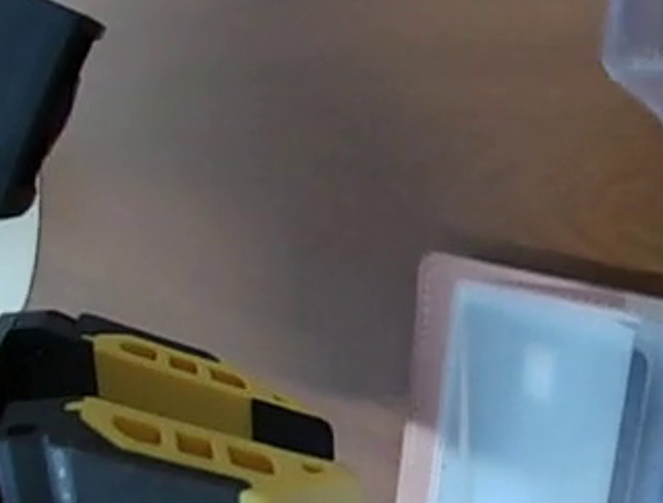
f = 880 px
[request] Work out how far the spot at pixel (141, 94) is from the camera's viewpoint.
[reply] 15.2 inches
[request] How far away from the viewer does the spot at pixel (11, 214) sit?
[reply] 6.3 inches
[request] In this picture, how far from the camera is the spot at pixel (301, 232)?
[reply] 10.9 inches
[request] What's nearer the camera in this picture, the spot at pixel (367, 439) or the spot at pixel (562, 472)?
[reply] The spot at pixel (562, 472)
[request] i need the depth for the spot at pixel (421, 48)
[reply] 9.3 inches
